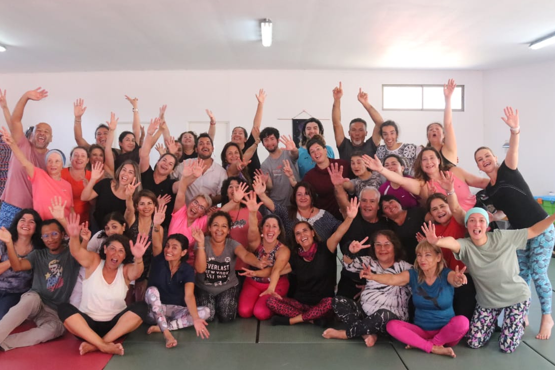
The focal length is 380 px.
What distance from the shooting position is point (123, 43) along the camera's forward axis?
24.9 feet

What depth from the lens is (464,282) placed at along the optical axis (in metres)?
3.30

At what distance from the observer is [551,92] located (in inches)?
339

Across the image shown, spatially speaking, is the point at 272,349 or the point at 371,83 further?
the point at 371,83

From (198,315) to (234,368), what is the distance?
0.84 metres

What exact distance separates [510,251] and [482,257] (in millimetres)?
261

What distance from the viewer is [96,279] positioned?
3621 mm

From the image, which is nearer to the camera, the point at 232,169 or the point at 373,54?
the point at 232,169

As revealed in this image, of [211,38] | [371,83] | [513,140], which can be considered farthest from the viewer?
[371,83]

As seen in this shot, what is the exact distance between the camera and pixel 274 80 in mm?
10069

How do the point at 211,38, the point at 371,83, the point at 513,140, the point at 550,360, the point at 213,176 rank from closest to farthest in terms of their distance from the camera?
the point at 550,360 → the point at 513,140 → the point at 213,176 → the point at 211,38 → the point at 371,83

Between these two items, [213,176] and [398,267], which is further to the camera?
[213,176]

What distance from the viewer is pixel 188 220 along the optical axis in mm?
4350

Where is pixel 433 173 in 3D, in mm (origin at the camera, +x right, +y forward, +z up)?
(1687, 4107, 128)

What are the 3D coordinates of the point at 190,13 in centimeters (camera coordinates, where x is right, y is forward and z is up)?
(-137, 602, 271)

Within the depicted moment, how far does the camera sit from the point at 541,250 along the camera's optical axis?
3685 millimetres

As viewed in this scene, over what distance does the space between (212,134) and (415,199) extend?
3439mm

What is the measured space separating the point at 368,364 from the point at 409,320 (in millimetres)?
830

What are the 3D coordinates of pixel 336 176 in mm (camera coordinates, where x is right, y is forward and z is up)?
(670, 4355, 101)

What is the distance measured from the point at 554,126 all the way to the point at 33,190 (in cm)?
1005

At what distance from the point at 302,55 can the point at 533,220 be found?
6189 mm

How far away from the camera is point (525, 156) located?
30.2 ft

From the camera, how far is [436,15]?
19.9 ft
